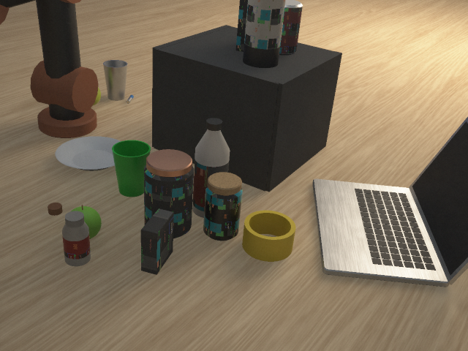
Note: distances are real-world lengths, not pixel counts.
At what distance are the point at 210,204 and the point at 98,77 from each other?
0.91 meters

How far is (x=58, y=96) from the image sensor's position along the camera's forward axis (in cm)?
128.5

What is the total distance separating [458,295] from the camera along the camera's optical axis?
0.93 m

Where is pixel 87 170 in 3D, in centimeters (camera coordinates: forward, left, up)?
(119.0, 31.8, 1.2)

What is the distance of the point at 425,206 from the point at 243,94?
1.427ft

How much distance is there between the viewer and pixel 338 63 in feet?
4.22

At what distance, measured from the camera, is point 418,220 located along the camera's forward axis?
1.10 m

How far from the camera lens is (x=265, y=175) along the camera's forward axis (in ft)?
3.82

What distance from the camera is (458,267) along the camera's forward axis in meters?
0.93

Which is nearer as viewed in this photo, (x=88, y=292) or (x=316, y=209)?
(x=88, y=292)

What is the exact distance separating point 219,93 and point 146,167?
27.5 centimetres

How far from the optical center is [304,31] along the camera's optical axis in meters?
2.40

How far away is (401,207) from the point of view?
1.14 metres

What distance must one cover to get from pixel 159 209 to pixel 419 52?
1688 mm

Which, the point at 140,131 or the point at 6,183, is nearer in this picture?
the point at 6,183

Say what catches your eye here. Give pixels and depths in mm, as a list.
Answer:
- cup (130, 166): 1075 mm
- cap (55, 208): 1040 mm

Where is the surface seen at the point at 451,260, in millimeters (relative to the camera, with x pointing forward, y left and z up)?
(957, -380, -149)

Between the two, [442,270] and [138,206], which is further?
[138,206]
